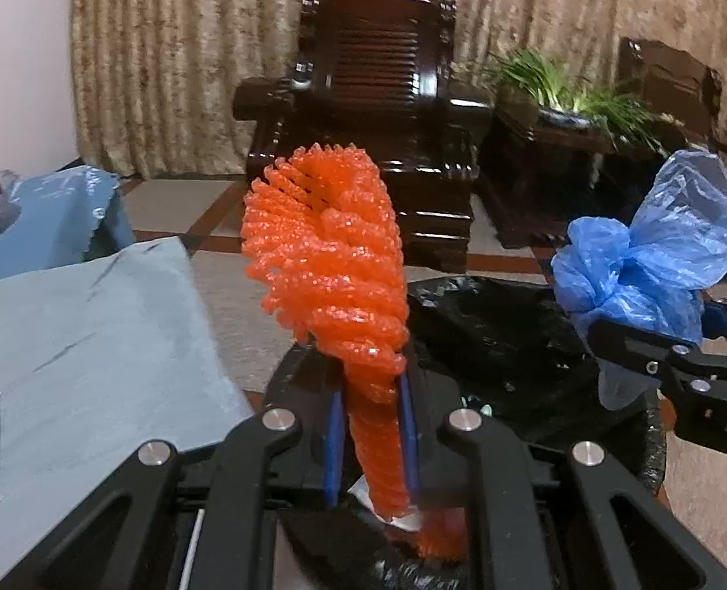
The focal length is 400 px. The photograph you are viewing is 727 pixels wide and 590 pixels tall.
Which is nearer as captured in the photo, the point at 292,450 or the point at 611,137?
the point at 292,450

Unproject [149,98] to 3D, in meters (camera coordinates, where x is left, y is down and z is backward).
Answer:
(1.224, -1.067, -1.845)

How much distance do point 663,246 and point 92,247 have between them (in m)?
1.03

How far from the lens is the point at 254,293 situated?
1272 millimetres

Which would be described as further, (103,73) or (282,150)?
(103,73)

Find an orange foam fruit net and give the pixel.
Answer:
(332,269)

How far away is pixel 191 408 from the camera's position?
1.012 feet

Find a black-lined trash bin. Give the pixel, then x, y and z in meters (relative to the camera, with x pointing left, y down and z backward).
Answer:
[506, 341], at (-0.158, 0.055, -0.430)

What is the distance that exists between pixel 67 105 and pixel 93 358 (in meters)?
2.42

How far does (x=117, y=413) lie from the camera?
0.30 metres

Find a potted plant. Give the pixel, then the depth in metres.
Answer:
(565,99), 1.301 metres

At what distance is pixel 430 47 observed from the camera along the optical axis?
1.49m

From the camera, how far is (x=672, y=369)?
109 mm

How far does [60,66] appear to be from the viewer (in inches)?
63.06

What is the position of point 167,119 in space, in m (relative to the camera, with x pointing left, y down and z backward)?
(1.117, -0.956, -1.927)

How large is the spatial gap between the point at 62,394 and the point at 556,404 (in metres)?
0.50

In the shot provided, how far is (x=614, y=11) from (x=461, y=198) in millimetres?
1422

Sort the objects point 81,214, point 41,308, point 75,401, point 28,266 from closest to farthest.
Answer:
point 75,401 < point 41,308 < point 28,266 < point 81,214

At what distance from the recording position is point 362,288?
91mm

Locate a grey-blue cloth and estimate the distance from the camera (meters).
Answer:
[40, 341], 0.359 meters

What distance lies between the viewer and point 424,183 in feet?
4.04
